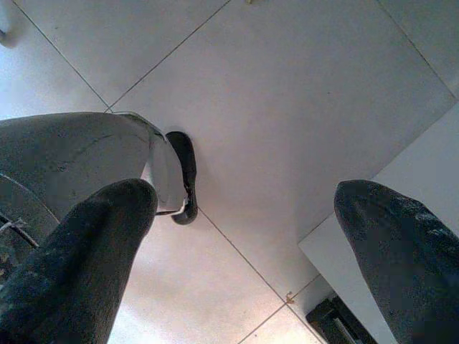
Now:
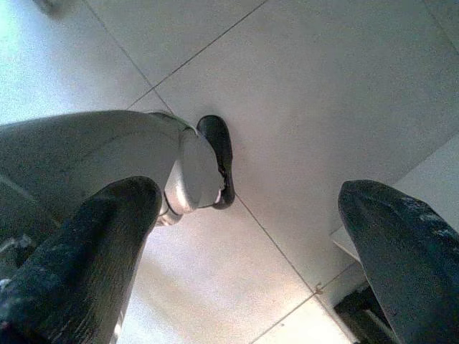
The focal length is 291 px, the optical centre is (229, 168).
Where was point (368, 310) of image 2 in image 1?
[337, 319]
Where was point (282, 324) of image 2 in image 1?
[255, 335]
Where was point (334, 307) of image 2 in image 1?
[306, 316]
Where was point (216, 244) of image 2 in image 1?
[183, 258]
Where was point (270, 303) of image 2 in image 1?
[242, 315]
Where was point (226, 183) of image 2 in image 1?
[189, 199]
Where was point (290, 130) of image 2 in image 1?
[250, 140]
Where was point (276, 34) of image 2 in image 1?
[229, 44]
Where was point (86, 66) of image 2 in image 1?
[41, 88]
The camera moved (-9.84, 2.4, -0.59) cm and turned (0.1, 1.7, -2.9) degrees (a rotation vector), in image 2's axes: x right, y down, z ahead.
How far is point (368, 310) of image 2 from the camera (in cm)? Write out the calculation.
In image 1: (337, 319)
Lens distortion: small
Without the rotation = (337, 319) rotated by (-0.1, -1.7, 2.9) degrees = (320, 323)
Shift in x = 320 - 368 = -48 px
Pixels from centre = 320 - 229 = 91 px
Depth = (focal length * move right - pixels from centre * move ahead) / shift = (291 * (-9.84) - 91 * (-0.59)) / (-48) = (-2863.44 - (-53.69)) / (-48) = -2809.75 / (-48) = 58.5 cm
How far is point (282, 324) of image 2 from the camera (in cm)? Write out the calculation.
In image 1: (255, 335)
Lens distortion: small
Without the rotation = (255, 335) rotated by (-0.1, -1.7, 2.9) degrees = (238, 336)
Shift in x = 238 - 282 = -44 px
Pixels from centre = 238 - 229 = 9 px
Depth = (focal length * move right - pixels from centre * move ahead) / shift = (291 * (-9.84) - 9 * (-0.59)) / (-44) = (-2863.44 - (-5.31)) / (-44) = -2858.13 / (-44) = 65.0 cm
